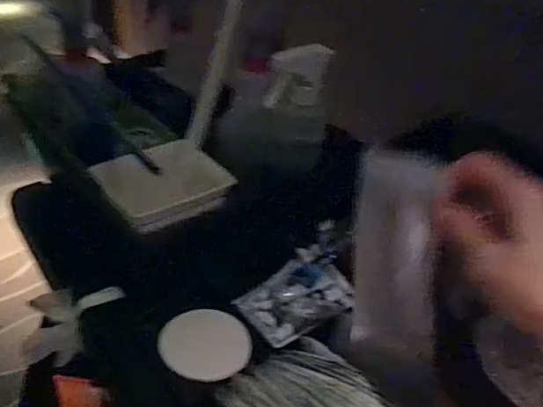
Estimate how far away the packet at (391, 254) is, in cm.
35.6
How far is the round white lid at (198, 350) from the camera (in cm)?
47.5
